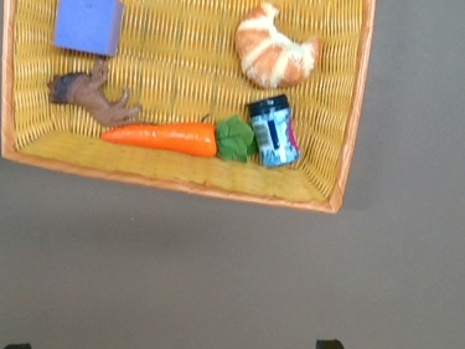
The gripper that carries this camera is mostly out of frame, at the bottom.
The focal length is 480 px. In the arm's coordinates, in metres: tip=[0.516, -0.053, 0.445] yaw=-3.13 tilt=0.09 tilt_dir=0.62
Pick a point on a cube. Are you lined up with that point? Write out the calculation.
Cube: pixel (88, 16)
Spot straight below the gripper: (220, 166)
Error right in the image ≈ -0.143 m
Error up in the image ≈ 0.170 m
Image right, in the arm's axes = (cos(yaw), sin(yaw)) = (cos(-3.13), sin(-3.13)) = (-1.000, -0.012)
Image up, in the arm's axes = (-sin(yaw), cos(yaw)) = (0.012, -1.000)
Move = error right × image right + error up × image up = -0.143 × (-1.000, -0.012) + 0.170 × (0.012, -1.000) = (0.145, -0.168) m
New position = tip + move = (0.516, -0.053) + (0.145, -0.168) = (0.661, -0.221) m
Distance to move = √(0.145² + (-0.168)²) = 0.222 m
Lined up (within 0.02 m)? 0.222 ≥ 0.02, so no
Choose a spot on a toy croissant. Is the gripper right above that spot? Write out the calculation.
Toy croissant: pixel (275, 62)
Spot straight below the gripper: (220, 166)
Error right in the image ≈ 0.062 m
Error up in the image ≈ 0.119 m
Image right, in the arm's axes = (cos(yaw), sin(yaw)) = (cos(-3.13), sin(-3.13)) = (-1.000, -0.012)
Image up, in the arm's axes = (-sin(yaw), cos(yaw)) = (0.012, -1.000)
Move = error right × image right + error up × image up = 0.062 × (-1.000, -0.012) + 0.119 × (0.012, -1.000) = (-0.061, -0.120) m
New position = tip + move = (0.516, -0.053) + (-0.061, -0.120) = (0.455, -0.173) m
Distance to move = √((-0.061)² + (-0.120)²) = 0.135 m
Lined up (within 0.02 m)? 0.135 ≥ 0.02, so no
